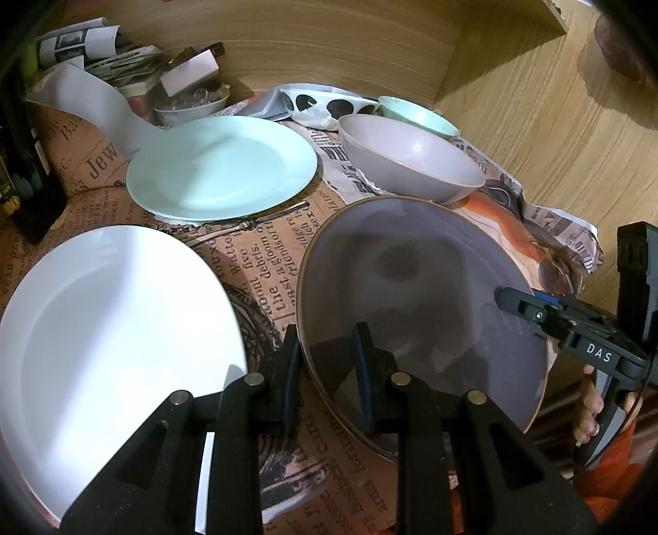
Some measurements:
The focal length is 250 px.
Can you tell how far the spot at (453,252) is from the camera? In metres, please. 0.186 m.
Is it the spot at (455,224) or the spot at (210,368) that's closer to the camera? the spot at (210,368)
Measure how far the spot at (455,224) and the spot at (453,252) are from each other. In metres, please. Just about 0.025 m.
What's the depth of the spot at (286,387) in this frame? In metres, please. Looks like 0.076 m.
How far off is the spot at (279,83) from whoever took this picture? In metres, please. The depth is 0.319 m.
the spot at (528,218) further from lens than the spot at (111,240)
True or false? True.
